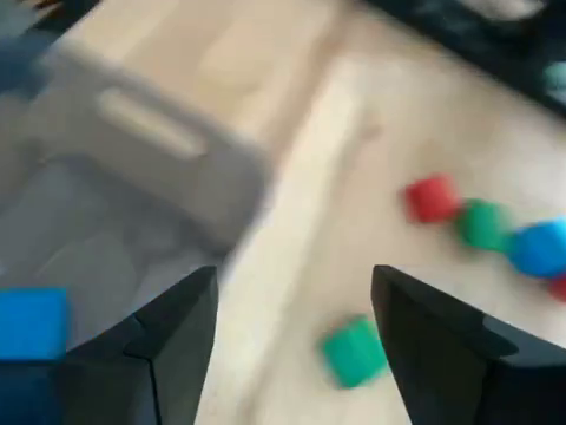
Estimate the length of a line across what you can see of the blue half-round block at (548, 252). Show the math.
Physical span ≈ 4.1 cm
Endpoints: (541, 222), (554, 276)
Span in the image = √((554 - 541)² + (276 - 222)²) = 56 px
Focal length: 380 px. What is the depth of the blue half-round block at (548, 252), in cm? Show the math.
Depth = focal length × physical span / span in the image = 380 × 4.1 / 56 = 27.8 cm
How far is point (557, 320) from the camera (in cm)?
28.9
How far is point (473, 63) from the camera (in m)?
0.385
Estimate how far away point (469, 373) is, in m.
0.062
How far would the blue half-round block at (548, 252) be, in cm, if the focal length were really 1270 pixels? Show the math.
Depth = focal length × physical span / span in the image = 1270 × 4.1 / 56 = 93.0 cm
